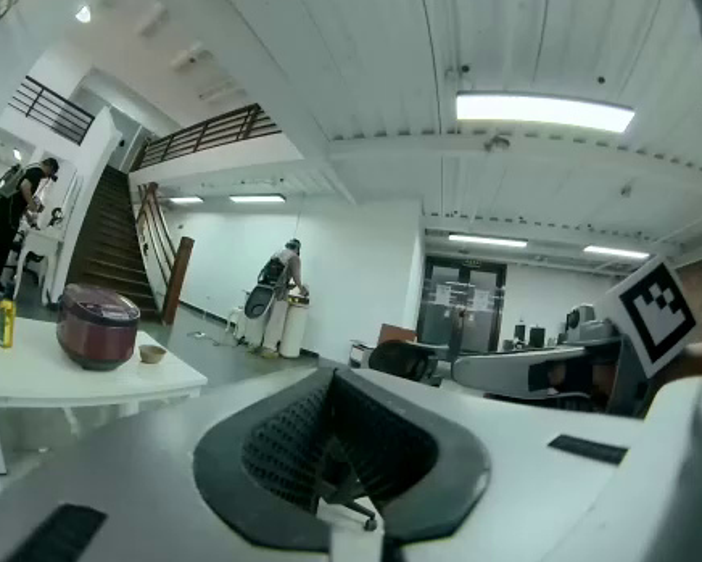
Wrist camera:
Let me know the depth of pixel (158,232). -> about 334cm
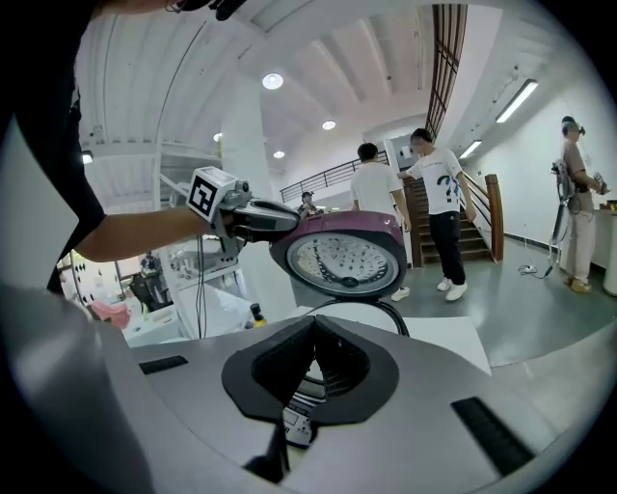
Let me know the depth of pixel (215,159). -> about 91cm
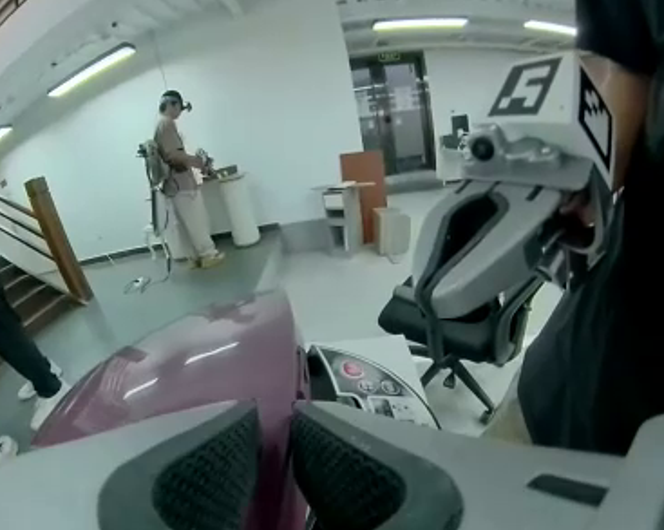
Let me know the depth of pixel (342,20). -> about 293cm
